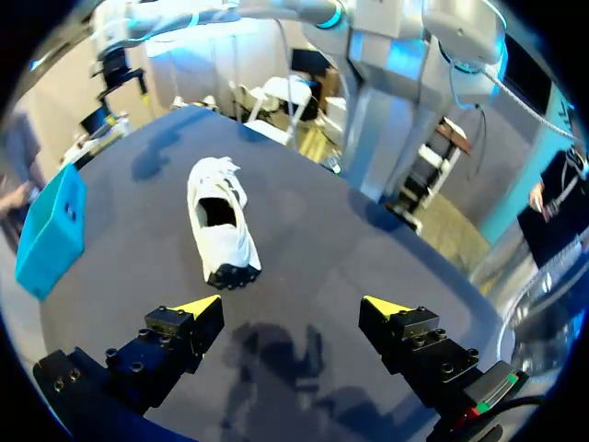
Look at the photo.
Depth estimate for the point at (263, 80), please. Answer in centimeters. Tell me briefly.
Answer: The point at (263, 80) sits 197.2 centimeters from the camera.
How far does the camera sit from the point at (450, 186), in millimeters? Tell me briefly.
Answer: The distance from the camera to the point at (450, 186) is 1604 millimeters.
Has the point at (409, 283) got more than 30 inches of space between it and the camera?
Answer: No.
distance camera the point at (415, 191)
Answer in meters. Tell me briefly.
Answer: The range from the camera to the point at (415, 191) is 1.054 meters.
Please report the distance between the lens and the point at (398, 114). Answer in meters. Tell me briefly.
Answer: The distance between the lens and the point at (398, 114) is 0.488 meters.
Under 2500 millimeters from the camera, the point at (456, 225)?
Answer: Yes.
